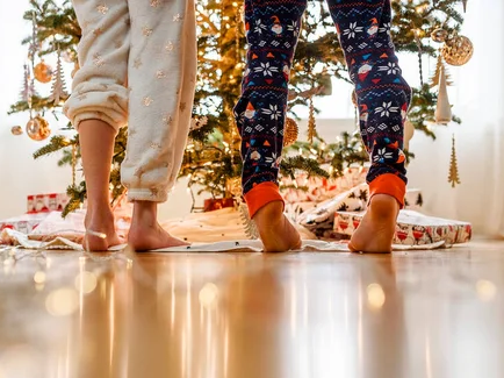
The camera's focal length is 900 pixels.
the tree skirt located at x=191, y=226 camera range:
236.4 centimeters
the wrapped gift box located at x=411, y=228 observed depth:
210.5 centimeters
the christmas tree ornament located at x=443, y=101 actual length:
14.4 centimeters
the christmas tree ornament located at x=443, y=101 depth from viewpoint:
234.5 centimeters
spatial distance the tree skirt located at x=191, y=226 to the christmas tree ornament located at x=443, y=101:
73.0 centimeters
